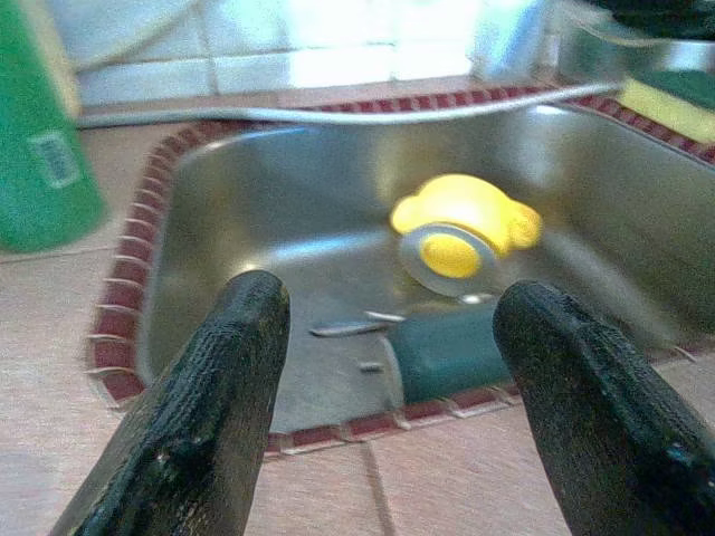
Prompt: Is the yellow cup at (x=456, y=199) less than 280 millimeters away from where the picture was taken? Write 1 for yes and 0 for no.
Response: 0

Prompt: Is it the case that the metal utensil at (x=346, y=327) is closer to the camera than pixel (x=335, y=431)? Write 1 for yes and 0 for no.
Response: 0

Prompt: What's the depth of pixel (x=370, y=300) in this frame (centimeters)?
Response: 44.1 centimeters

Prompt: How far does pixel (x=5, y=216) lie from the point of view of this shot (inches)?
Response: 8.8 inches

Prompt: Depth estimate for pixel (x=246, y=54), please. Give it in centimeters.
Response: 43.5 centimeters

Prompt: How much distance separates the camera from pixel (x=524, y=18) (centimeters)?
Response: 42.0 centimeters

